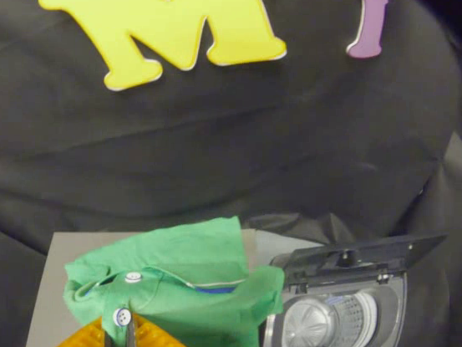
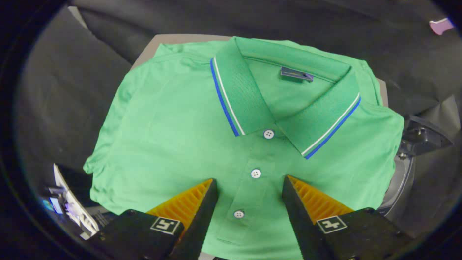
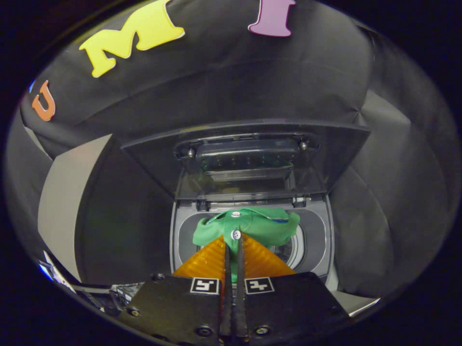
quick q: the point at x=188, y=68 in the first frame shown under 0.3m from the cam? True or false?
false
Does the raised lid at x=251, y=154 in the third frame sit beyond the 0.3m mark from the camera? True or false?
false
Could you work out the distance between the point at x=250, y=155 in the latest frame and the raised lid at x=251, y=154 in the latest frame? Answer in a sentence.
The point at x=250, y=155 in the latest frame and the raised lid at x=251, y=154 in the latest frame are 0.004m apart.
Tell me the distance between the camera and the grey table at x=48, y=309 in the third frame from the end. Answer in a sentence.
The estimated depth of the grey table at x=48, y=309 in the third frame from the end from the camera is 0.305m.
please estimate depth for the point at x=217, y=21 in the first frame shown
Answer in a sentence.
The depth of the point at x=217, y=21 in the first frame shown is 0.395m.
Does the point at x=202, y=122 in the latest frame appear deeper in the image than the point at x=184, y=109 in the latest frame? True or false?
true
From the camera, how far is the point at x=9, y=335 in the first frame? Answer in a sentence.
The z-distance from the camera to the point at x=9, y=335 in the first frame is 0.661m.
